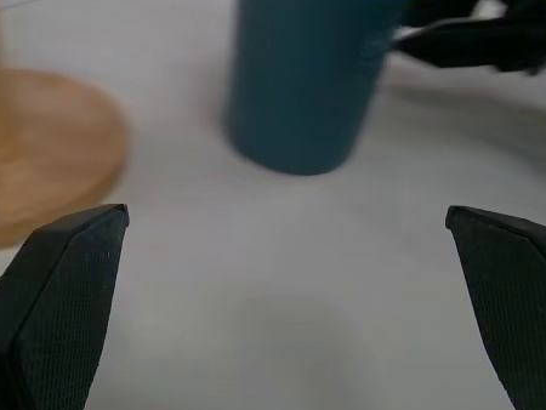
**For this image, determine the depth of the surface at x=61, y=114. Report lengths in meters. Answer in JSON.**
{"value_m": 0.232}

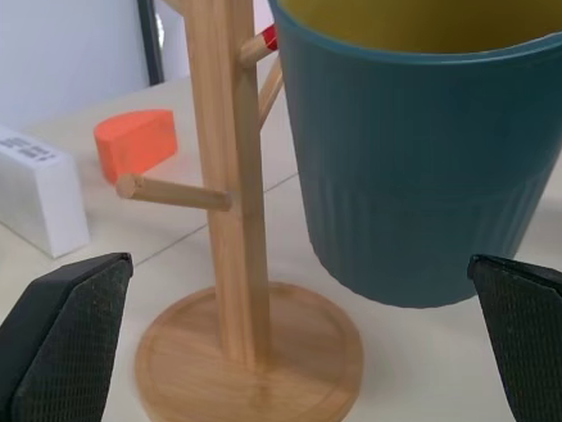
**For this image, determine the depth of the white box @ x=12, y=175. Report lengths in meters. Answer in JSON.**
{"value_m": 0.371}

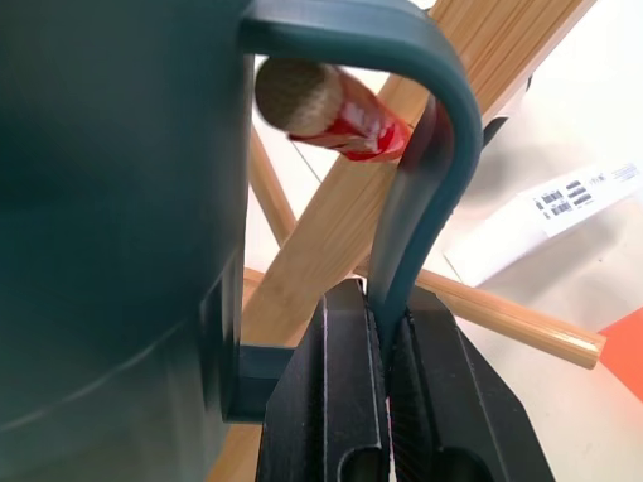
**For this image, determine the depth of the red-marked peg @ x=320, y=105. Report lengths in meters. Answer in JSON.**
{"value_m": 0.068}

